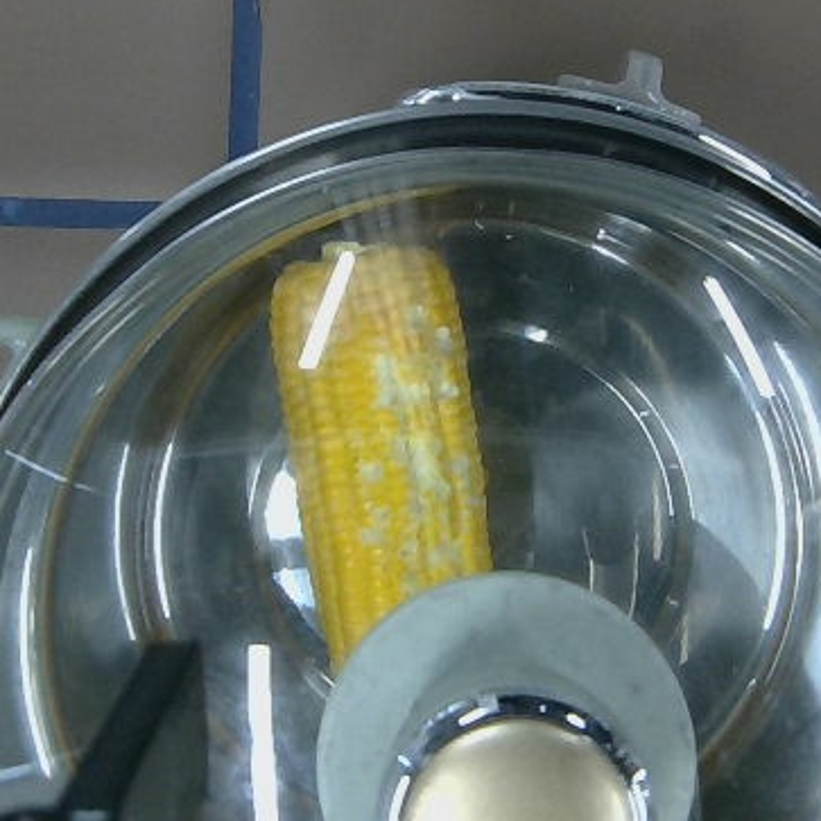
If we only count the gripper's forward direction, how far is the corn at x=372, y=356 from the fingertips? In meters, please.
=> 0.109 m or so.
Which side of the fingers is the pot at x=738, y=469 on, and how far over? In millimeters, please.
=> 74 mm right to line up with the pot at x=738, y=469.
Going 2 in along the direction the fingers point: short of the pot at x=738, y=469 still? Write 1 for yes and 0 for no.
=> 1
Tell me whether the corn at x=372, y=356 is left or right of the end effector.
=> Going by the photo, left.
